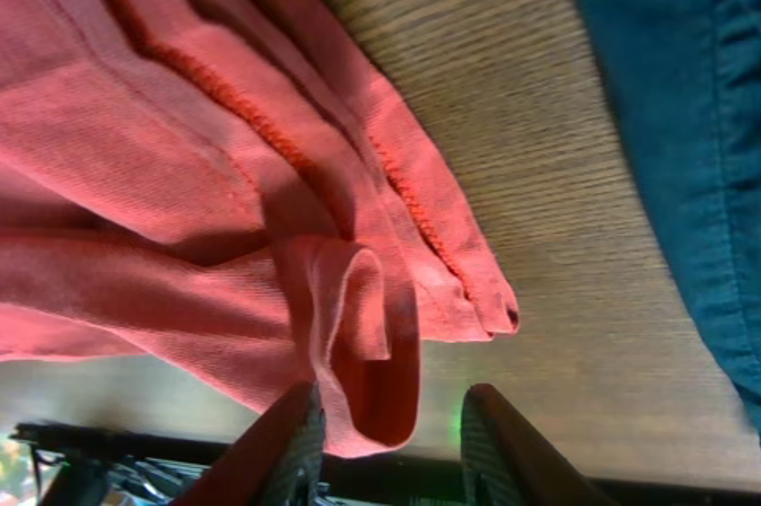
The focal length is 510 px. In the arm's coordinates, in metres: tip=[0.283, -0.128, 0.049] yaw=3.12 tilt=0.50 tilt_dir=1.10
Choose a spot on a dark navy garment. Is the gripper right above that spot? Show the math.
Dark navy garment: pixel (742, 27)
Spot straight below the gripper: (441, 197)
Offset right in the picture ≈ 0.045 m
Offset up in the picture ≈ 0.053 m
Picture right, in the arm's axes = (cos(yaw), sin(yaw)) = (cos(3.12), sin(3.12)) = (-1.000, 0.022)
Picture up, in the arm's axes = (-sin(yaw), cos(yaw)) = (-0.022, -1.000)
Move = offset right * picture right + offset up * picture up = 0.045 * (-1.000, 0.022) + 0.053 * (-0.022, -1.000) = (-0.046, -0.052) m
Goal = tip + move = (0.283, -0.128) + (-0.046, -0.052) = (0.237, -0.180) m
Length of the move = sqrt((-0.046)^2 + (-0.052)^2) = 0.069 m
Lined up (within 0.02 m)? 0.069 >= 0.02, so no
